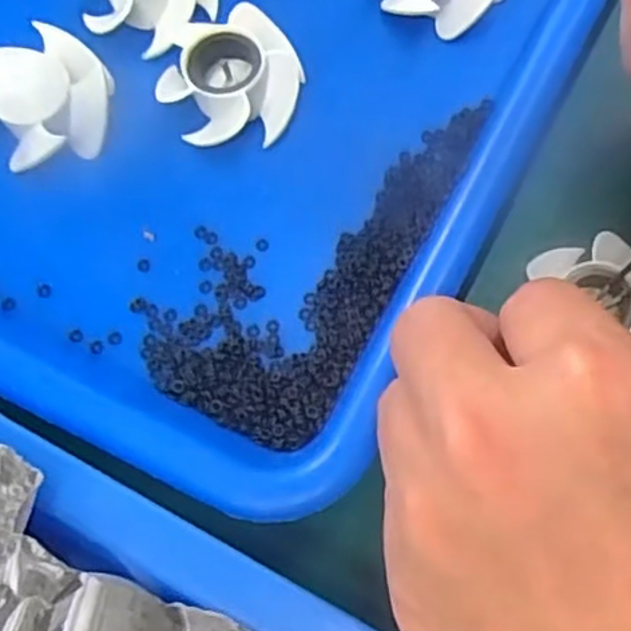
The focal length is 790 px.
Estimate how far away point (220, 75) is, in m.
0.239
